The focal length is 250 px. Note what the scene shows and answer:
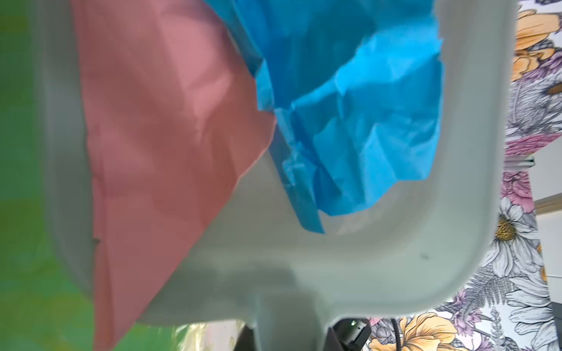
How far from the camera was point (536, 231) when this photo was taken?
31.65 inches

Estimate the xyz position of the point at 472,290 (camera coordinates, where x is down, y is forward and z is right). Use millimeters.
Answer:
(358, 814, 638)

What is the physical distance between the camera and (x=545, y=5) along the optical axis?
0.373m

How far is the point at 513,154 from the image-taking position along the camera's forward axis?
849 mm

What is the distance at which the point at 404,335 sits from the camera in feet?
2.766

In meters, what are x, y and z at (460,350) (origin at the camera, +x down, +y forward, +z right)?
(0.532, 0.790, 0.585)

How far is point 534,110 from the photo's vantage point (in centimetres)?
61.3

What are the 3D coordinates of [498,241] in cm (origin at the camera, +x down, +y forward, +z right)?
(20.7, 82.6, 73.4)

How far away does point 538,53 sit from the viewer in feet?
1.489

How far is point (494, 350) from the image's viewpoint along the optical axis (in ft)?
2.510

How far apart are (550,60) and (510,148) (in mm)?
440

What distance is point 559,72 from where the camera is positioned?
0.495 meters

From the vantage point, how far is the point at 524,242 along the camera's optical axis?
803 mm
